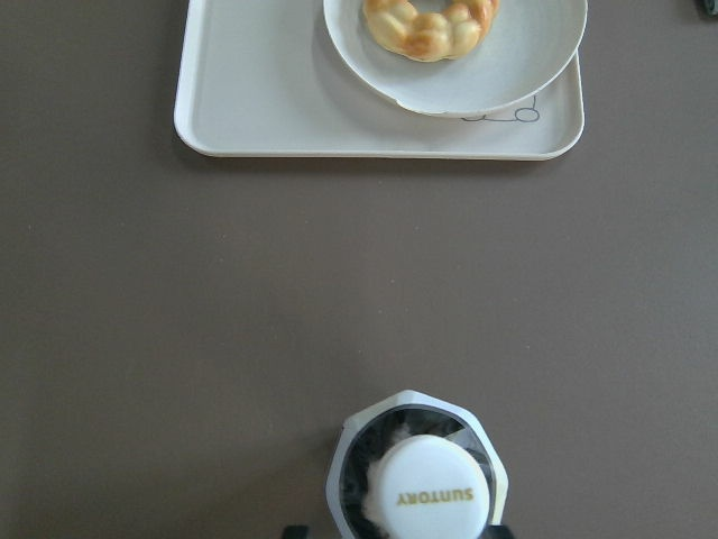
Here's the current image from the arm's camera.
| the point at (439,98) depth from viewpoint | 40.2cm |
| closer to viewer the point at (292,513) vs the point at (93,122) | the point at (292,513) |
| the point at (244,502) depth value | 33.4cm |
| the point at (224,346) distance from the point at (439,98) | 24.4cm |
| the point at (592,521) camera depth | 32.7cm |
